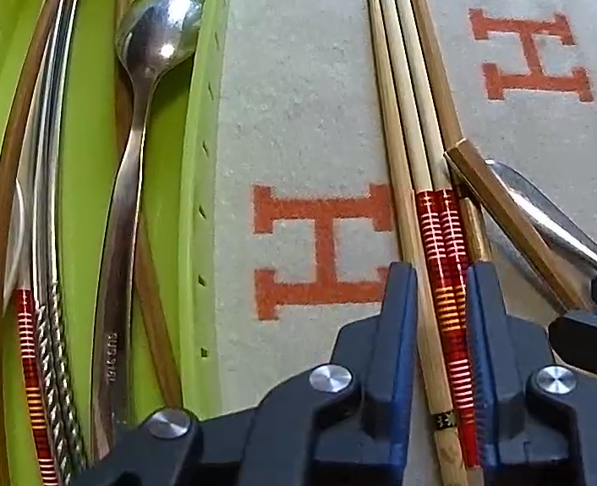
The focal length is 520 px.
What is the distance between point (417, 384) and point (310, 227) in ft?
0.20

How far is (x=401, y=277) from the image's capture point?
113mm

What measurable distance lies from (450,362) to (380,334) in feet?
0.22

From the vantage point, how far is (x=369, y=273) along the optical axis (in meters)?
0.17

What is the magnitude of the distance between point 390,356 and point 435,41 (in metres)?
0.14

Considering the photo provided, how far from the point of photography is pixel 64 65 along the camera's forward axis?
0.19 m

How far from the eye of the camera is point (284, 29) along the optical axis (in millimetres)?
191

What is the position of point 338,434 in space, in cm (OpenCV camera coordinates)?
(0.5, 3.1, 7.9)

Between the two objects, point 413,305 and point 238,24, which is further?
point 238,24

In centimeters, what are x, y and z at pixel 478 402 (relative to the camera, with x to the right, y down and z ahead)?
(2.8, 2.7, 8.1)

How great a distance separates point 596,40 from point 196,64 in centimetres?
16.7

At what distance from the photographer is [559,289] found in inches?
5.99

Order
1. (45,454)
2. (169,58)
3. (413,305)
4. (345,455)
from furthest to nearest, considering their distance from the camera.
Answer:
(169,58), (45,454), (413,305), (345,455)

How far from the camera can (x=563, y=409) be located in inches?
2.78

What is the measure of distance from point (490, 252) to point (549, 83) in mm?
76

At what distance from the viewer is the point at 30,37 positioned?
0.642 feet

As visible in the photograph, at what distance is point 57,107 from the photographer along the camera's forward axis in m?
0.18

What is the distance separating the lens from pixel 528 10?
189 mm

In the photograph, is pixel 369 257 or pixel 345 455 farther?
pixel 369 257

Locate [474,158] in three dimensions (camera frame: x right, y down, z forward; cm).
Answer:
(5.7, -2.7, 16.0)

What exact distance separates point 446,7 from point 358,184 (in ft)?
0.29

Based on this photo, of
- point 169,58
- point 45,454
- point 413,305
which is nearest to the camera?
point 413,305

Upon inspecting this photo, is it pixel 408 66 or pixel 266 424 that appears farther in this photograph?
pixel 408 66
